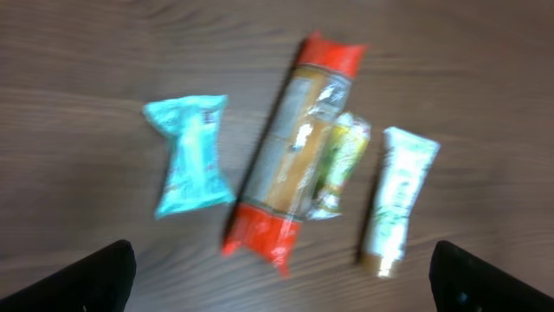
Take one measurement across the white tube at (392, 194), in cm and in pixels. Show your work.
Physical size ≈ 20.6 cm
Edge pixels: (368, 268), (413, 134)
Apparent size = √((413 - 368)² + (268 - 134)²) = 141 px
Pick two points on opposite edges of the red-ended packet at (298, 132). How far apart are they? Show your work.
Physical size ≈ 26.6 cm
Edge pixels: (258, 253), (330, 41)
Apparent size = √((330 - 258)² + (253 - 41)²) = 224 px
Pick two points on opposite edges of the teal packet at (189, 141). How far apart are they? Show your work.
Physical size ≈ 12.2 cm
Edge pixels: (184, 97), (197, 208)
Apparent size = √((197 - 184)² + (208 - 97)²) = 112 px
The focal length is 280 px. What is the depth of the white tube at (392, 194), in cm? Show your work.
Depth = focal length × physical size / apparent size = 280 × 20.6 / 141 = 40.9 cm
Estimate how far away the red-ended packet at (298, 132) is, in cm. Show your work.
Depth = focal length × physical size / apparent size = 280 × 26.6 / 224 = 33.2 cm
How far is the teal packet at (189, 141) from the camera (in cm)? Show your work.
Depth = focal length × physical size / apparent size = 280 × 12.2 / 112 = 30.5 cm
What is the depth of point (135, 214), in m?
0.308
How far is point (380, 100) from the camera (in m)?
0.427
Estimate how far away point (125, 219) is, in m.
0.304
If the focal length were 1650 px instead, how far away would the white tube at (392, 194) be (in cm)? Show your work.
Depth = focal length × physical size / apparent size = 1650 × 20.6 / 141 = 241.1 cm
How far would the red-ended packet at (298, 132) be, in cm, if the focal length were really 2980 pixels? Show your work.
Depth = focal length × physical size / apparent size = 2980 × 26.6 / 224 = 353.9 cm
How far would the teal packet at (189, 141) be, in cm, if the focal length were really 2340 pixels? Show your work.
Depth = focal length × physical size / apparent size = 2340 × 12.2 / 112 = 254.9 cm
